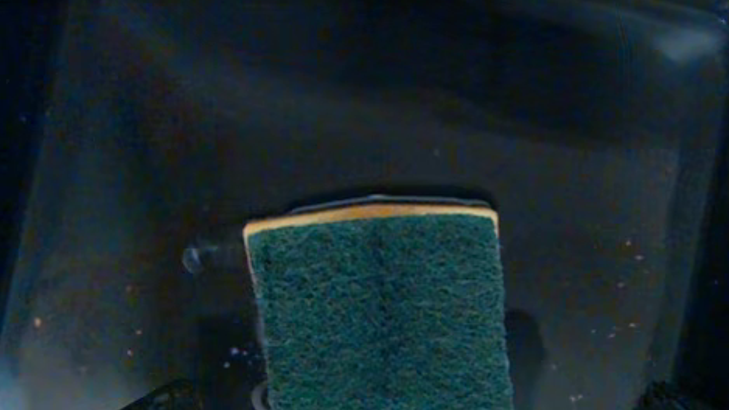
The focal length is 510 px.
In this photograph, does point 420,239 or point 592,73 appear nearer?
point 420,239

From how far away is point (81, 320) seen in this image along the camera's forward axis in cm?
12.4

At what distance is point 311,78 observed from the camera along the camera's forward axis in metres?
0.128

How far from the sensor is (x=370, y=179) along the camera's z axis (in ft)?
0.417

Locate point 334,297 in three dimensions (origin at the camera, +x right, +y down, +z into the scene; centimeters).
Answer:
(-0.6, 1.9, 10.3)

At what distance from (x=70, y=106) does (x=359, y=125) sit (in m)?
0.067

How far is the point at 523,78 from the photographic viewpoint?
0.423 ft

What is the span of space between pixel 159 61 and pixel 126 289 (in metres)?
0.055

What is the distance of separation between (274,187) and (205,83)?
0.096ft

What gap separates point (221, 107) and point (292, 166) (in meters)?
0.022

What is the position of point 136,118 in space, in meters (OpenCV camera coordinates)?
(-0.053, -0.020, 0.126)

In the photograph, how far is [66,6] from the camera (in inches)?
4.92

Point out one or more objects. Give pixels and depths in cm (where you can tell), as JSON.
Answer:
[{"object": "small tray", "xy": [698, 135], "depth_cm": 13.0}, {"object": "sponge", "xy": [383, 356]}]

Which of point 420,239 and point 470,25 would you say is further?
point 470,25

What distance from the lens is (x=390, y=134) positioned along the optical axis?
5.03 inches

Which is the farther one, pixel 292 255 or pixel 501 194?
pixel 501 194

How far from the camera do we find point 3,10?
11.5 centimetres

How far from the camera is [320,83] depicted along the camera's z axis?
0.128 meters
